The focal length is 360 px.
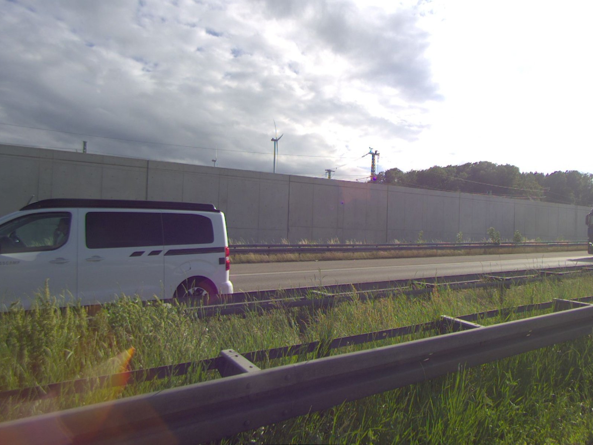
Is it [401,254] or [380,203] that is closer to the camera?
[401,254]

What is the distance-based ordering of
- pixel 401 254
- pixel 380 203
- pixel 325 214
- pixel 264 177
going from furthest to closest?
pixel 380 203 > pixel 325 214 > pixel 264 177 > pixel 401 254

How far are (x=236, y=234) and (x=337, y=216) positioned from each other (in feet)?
78.1

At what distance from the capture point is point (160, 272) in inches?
236

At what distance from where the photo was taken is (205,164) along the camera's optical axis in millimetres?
24697

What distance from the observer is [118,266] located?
225 inches

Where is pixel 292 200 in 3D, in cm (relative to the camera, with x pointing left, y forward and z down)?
(27, 2800, -159)

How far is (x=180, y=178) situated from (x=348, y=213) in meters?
13.8

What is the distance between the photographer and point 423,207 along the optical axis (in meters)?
35.1

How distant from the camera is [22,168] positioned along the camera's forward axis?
65.4ft

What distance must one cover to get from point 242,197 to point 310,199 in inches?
224

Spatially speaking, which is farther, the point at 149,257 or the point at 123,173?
the point at 123,173

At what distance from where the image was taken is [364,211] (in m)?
31.4

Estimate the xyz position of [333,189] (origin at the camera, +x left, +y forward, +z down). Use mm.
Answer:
(-3072, 29859, -2581)

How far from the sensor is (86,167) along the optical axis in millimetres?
21357

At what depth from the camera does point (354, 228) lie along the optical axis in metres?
31.0

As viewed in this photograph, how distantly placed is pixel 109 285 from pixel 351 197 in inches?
1037

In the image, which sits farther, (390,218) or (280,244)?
(390,218)

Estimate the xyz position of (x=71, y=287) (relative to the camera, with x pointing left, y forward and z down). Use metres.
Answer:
(3.45, 5.69, 0.96)

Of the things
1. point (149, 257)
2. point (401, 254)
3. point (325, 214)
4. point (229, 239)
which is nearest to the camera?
point (149, 257)

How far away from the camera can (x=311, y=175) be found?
2881 centimetres

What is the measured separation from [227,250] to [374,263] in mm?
11622

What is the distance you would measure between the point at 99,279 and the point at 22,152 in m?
19.0
